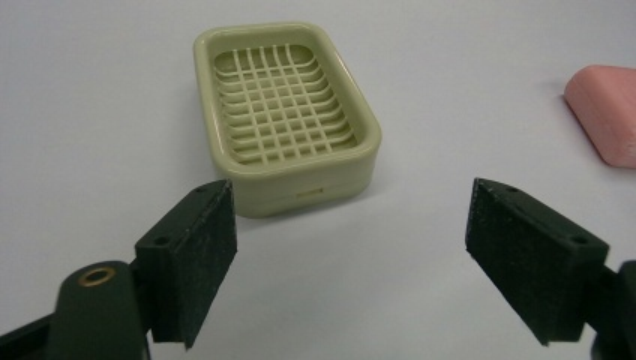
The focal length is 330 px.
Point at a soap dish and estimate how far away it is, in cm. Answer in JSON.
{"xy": [294, 134], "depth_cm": 17.9}
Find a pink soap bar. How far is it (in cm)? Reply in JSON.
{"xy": [602, 86], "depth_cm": 21.7}
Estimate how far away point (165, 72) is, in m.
0.224
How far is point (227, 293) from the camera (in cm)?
14.4
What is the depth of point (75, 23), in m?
0.248
